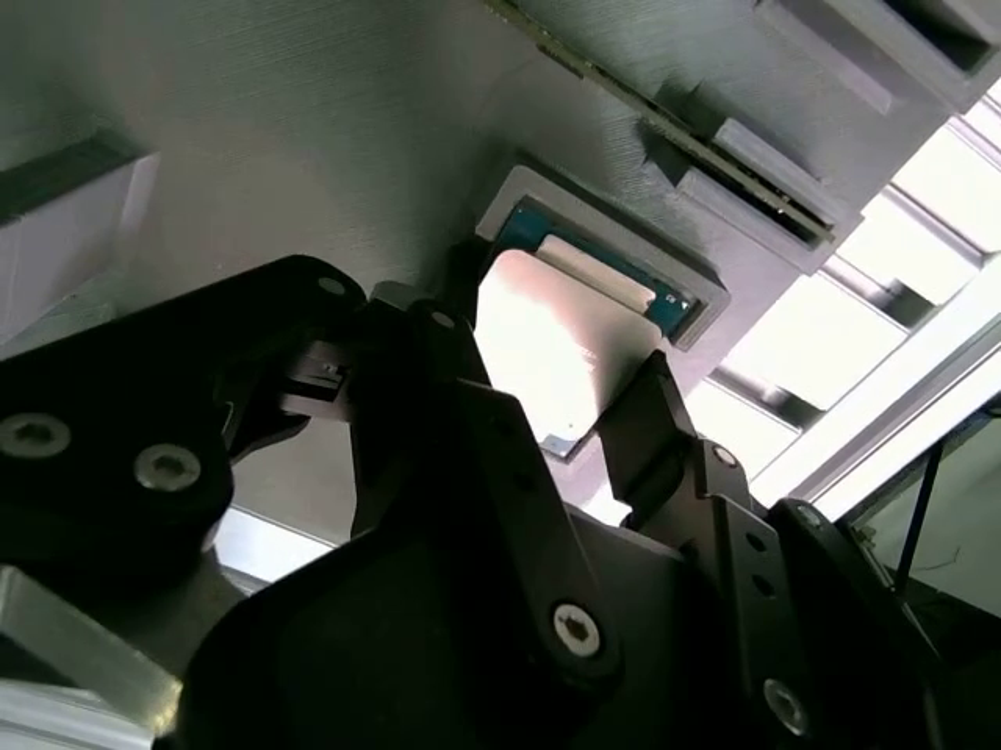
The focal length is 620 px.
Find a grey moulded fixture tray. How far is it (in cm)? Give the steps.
Position in the image: (599, 225)
Endpoints: (493, 194), (719, 315)
Apparent span = √((719 − 493)² + (315 − 194)²) = 256 px
True span ≈ 5.8 cm
Distance from the camera = focal length × true span ÷ apparent span = 620 × 5.8 ÷ 256 = 14.0 cm
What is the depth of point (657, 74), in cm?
12.4
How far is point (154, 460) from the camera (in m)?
0.07
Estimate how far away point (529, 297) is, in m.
0.14
